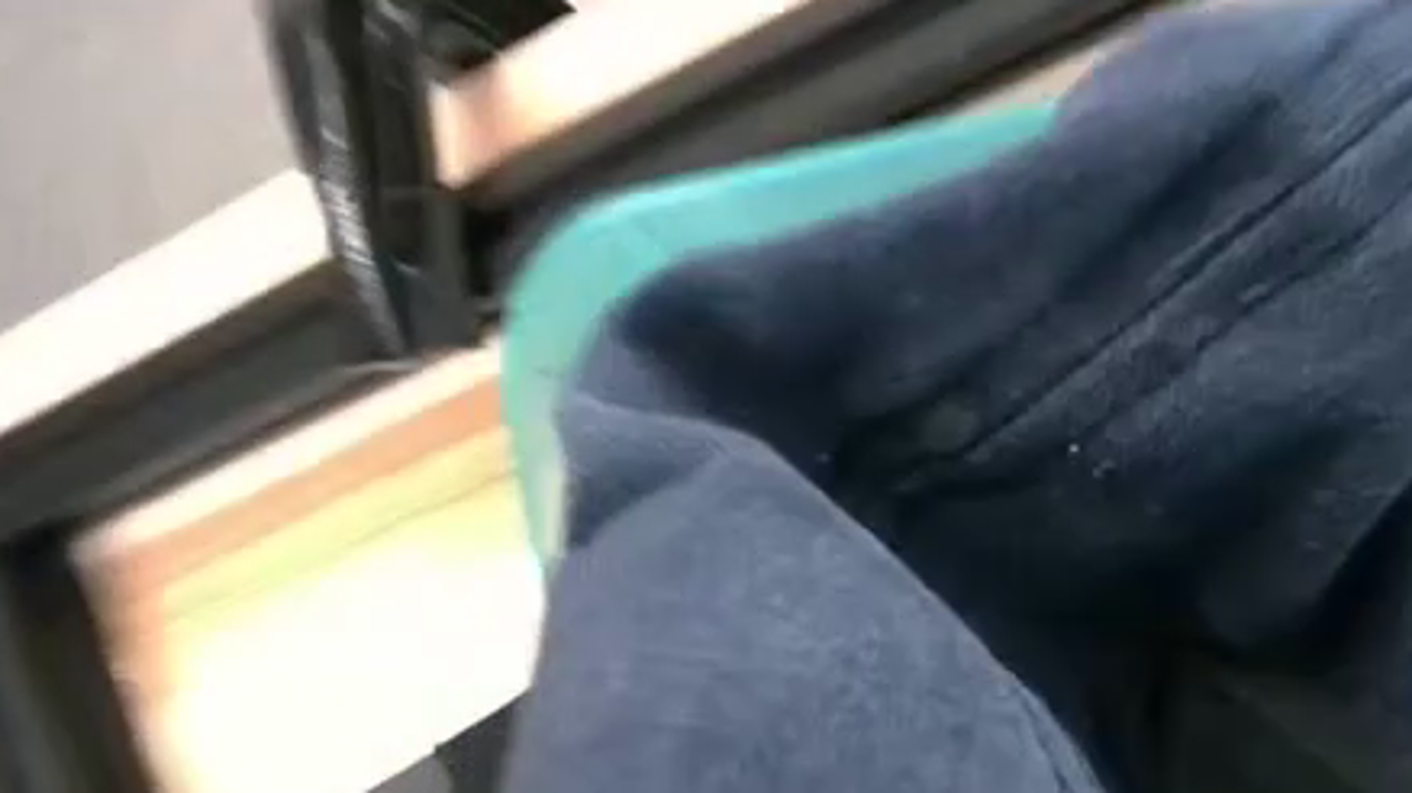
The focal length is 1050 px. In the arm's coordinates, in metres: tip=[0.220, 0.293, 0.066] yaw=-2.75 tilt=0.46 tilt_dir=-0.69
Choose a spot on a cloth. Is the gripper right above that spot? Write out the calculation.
Cloth: pixel (868, 652)
Going straight down, the gripper lands at: (939, 681)
Offset right in the image ≈ 0.000 m
Offset up in the image ≈ 0.006 m
Image right, in the arm's axes = (cos(yaw), sin(yaw)) = (cos(-2.75), sin(-2.75)) = (-0.924, -0.382)
Image up, in the arm's axes = (-sin(yaw), cos(yaw)) = (0.382, -0.924)
Move = offset right × image right + offset up × image up = 0.000 × (-0.924, -0.382) + 0.006 × (0.382, -0.924) = (0.002, -0.006) m
Goal = tip + move = (0.220, 0.293) + (0.002, -0.006) = (0.222, 0.287) m
Distance to move = √(0.002² + (-0.006)²) = 0.006 m
Lined up (within 0.02 m)? 0.006 < 0.02, so yes
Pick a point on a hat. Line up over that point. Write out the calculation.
Hat: pixel (772, 749)
Going straight down, the gripper lands at: (939, 681)
Offset right in the image ≈ -0.004 m
Offset up in the image ≈ 0.001 m
Image right, in the arm's axes = (cos(yaw), sin(yaw)) = (cos(-2.75), sin(-2.75)) = (-0.924, -0.382)
Image up, in the arm's axes = (-sin(yaw), cos(yaw)) = (0.382, -0.924)
Move = offset right × image right + offset up × image up = -0.004 × (-0.924, -0.382) + 0.001 × (0.382, -0.924) = (0.004, 0.001) m
Goal = tip + move = (0.220, 0.293) + (0.004, 0.001) = (0.224, 0.294) m
Distance to move = √(0.004² + 0.001²) = 0.004 m
Lined up already (within 0.02 m)? 0.004 < 0.02, so yes
